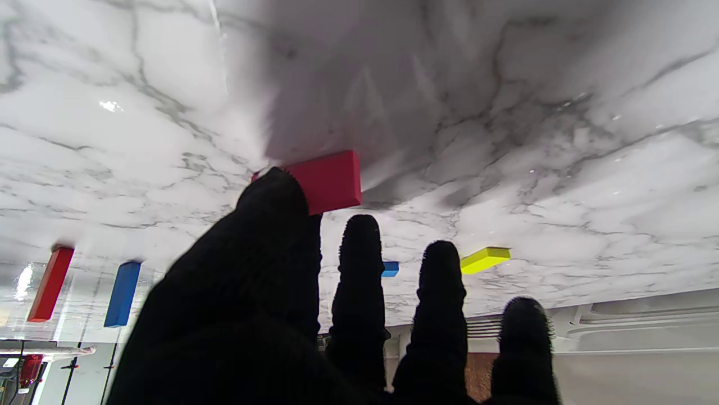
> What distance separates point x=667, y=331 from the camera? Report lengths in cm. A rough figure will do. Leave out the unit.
44
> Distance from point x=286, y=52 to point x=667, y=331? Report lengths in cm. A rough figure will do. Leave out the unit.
63
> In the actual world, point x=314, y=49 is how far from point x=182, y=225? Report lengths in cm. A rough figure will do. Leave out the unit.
13
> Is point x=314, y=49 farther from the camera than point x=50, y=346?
no
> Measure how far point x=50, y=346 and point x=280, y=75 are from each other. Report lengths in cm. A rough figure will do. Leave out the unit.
170
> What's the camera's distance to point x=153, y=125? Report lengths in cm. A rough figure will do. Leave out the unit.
10
